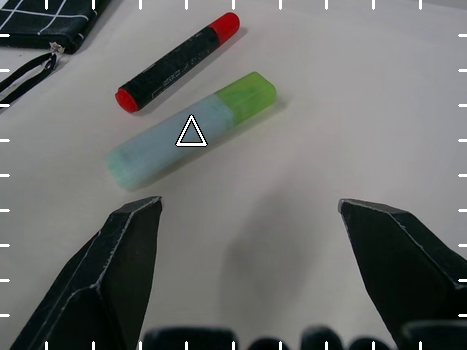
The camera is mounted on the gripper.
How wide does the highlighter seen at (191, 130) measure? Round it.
3 cm

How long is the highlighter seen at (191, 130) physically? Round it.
12 cm

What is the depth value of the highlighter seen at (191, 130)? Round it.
18 cm

